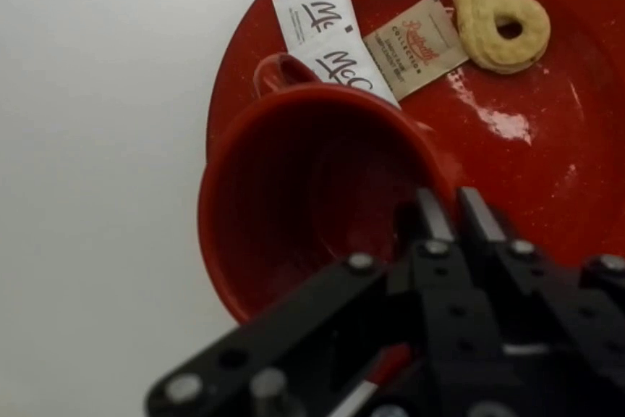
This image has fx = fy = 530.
Q1. If one arm comes in from the left edge of the photo and another from the right, which arm is farther from the brown packet at (417, 45), right or left?
A1. left

Q2. For a narrow frame that holds only half the photo, right or left, which half should go in so the brown packet at (417, 45) is excluded?
A2. left

